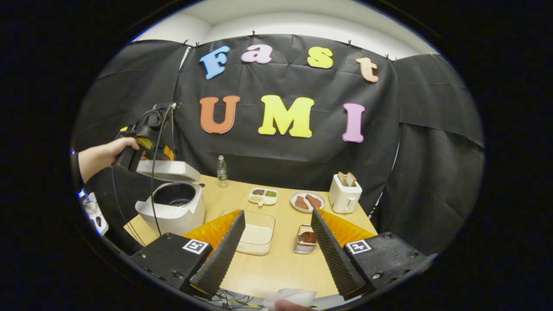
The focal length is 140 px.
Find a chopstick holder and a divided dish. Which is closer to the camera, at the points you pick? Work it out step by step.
Chopstick holder: pixel (307, 239), depth ≈ 37.5 cm
Divided dish: pixel (263, 196), depth ≈ 76.1 cm
Comparison: 37.5 < 76.1
Closer: chopstick holder
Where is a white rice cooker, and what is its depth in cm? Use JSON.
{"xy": [173, 213], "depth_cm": 29.4}
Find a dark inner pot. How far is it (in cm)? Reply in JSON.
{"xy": [175, 194], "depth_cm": 50.6}
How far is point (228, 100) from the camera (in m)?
0.846
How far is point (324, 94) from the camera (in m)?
0.814
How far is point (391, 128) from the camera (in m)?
0.771
